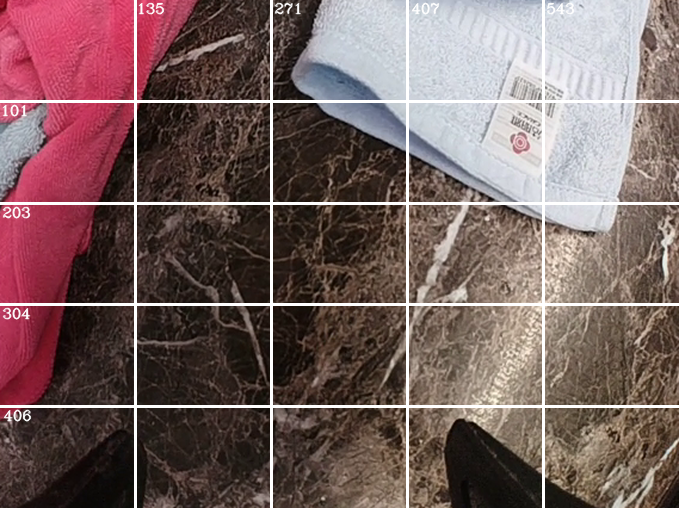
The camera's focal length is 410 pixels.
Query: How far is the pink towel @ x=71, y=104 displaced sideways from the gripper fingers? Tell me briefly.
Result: For the pink towel @ x=71, y=104: 3.3 in left.
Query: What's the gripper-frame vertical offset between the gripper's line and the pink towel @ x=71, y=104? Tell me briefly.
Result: Around 3.1 in up, I think.
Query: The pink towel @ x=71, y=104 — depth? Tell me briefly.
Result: 5.2 in, roughly.
